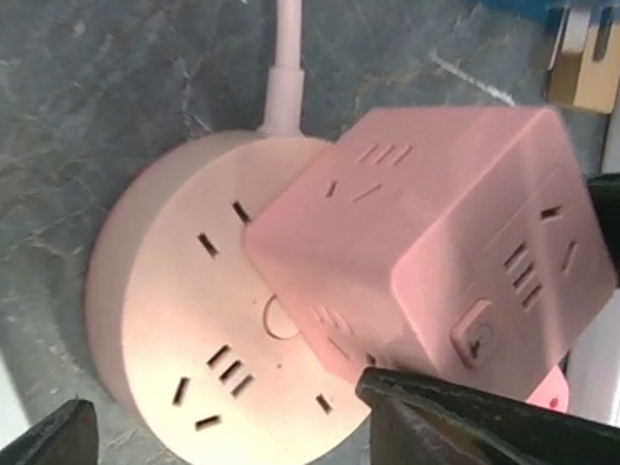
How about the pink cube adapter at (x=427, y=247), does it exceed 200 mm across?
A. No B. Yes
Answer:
A.
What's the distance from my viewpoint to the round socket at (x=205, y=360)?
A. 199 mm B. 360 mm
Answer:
A.
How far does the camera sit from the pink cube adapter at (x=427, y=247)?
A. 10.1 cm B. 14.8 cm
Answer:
B.
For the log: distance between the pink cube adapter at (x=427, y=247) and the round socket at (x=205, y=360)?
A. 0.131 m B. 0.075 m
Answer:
B.
